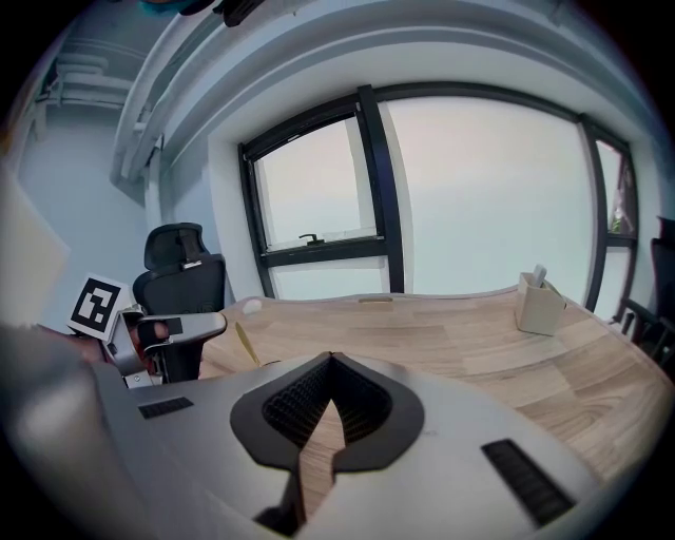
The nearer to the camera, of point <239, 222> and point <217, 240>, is point <217, 240>.
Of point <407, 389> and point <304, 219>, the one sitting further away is point <304, 219>.
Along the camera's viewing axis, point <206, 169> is 26.7in out.
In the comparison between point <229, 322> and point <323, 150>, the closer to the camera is point <229, 322>.
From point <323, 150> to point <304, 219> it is 16.8in.
